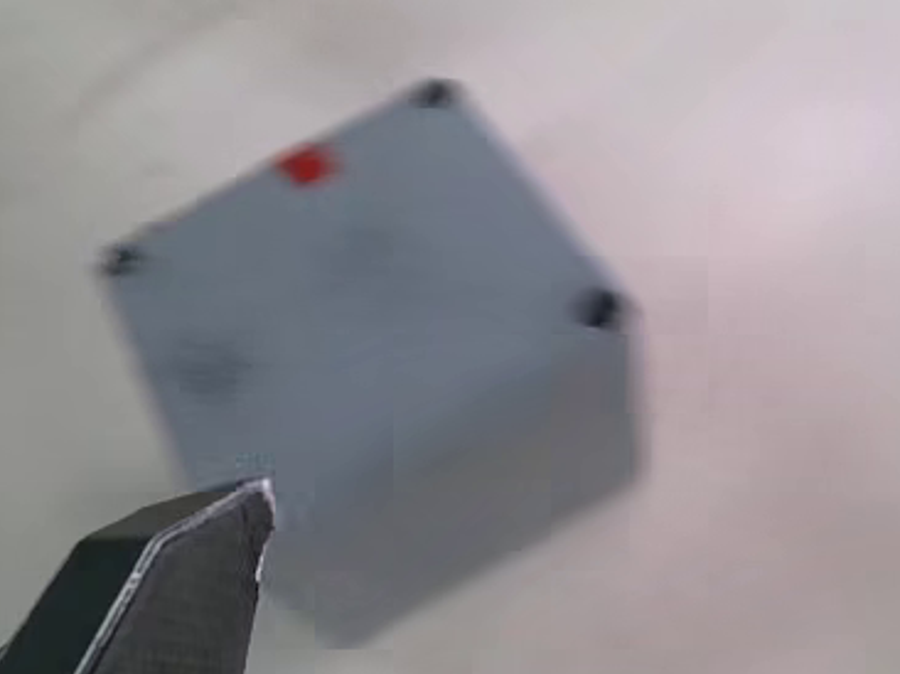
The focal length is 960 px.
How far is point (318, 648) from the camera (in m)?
0.202
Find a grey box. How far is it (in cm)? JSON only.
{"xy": [372, 328], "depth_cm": 15.7}
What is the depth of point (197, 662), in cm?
7.9
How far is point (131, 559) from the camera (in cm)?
7.2
